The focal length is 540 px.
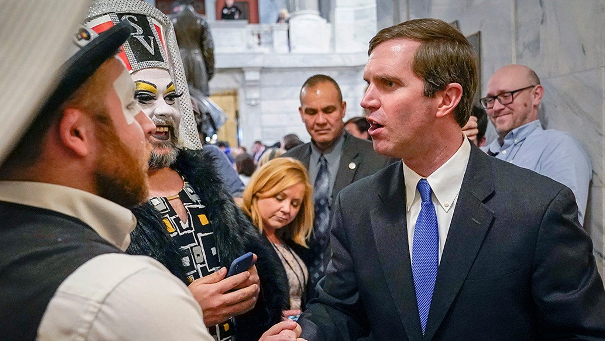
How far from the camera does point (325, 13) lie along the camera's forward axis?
17.1 m

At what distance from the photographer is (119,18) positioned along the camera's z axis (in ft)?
6.05

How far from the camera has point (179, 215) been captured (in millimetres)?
1831

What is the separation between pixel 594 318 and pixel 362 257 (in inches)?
27.7

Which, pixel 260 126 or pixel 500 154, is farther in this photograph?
pixel 260 126

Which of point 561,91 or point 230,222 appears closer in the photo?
point 230,222

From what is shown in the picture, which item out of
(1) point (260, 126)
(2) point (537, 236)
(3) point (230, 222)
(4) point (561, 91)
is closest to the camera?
(2) point (537, 236)

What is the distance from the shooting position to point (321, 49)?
15.3 m

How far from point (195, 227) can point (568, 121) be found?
2.54m

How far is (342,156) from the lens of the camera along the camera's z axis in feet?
12.0

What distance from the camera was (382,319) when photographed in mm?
1749

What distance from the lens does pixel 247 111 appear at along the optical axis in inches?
582

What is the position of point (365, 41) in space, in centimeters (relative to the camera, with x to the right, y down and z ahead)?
(181, -370, 1560)

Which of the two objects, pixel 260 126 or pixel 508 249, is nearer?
pixel 508 249

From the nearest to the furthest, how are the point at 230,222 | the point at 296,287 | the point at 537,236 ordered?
the point at 537,236, the point at 230,222, the point at 296,287

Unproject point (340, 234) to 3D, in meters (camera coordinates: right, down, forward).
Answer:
(0.14, 0.23, 1.95)

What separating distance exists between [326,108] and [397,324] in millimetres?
2201

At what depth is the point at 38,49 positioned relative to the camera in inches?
31.4

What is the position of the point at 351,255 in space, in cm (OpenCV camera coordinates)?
(17, 30, 190)

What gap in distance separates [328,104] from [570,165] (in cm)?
154

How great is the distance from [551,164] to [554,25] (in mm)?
961

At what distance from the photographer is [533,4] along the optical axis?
3699mm

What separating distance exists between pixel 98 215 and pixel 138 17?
1187 mm
